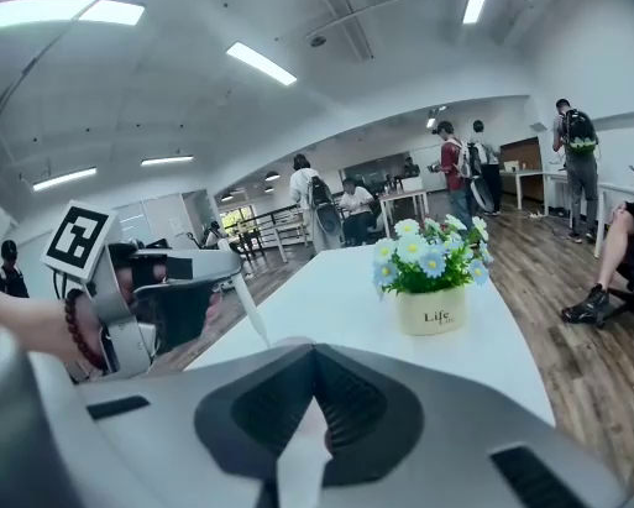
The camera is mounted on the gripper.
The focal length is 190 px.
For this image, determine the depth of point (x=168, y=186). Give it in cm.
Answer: I'd estimate 383.8 cm.
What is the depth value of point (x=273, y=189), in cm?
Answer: Looks like 452.3 cm.
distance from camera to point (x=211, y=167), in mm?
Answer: The camera is 4531 mm from point (x=211, y=167).
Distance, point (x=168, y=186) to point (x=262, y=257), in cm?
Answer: 312.1 cm
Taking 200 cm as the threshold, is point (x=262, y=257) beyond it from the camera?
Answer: Yes
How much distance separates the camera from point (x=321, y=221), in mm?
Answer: The depth is 2370 mm.
